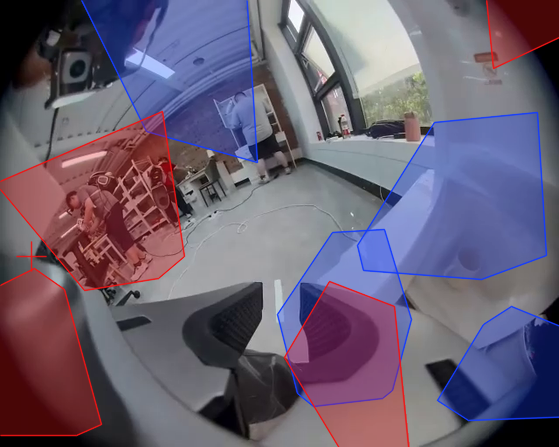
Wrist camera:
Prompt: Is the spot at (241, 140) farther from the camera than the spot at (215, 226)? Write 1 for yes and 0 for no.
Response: 1

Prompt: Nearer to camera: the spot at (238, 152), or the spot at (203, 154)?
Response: spot at (238, 152)

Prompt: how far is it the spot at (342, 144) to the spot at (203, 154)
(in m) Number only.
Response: 3.30

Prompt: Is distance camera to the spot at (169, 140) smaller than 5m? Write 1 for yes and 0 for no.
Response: 1

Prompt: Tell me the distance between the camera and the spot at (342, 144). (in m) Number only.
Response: 1.01

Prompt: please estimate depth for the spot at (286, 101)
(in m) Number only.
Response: 2.17

